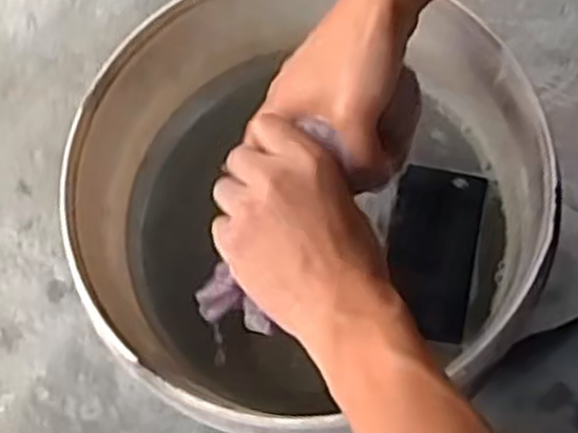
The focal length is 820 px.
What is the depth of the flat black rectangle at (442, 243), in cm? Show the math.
Opposite edges: (449, 170), (423, 336)
Physical span ≈ 12.8 cm
Apparent span = √((449 - 423)² + (336 - 170)²) = 168 px
Depth = focal length × physical span / apparent span = 820 × 12.8 / 168 = 62.5 cm
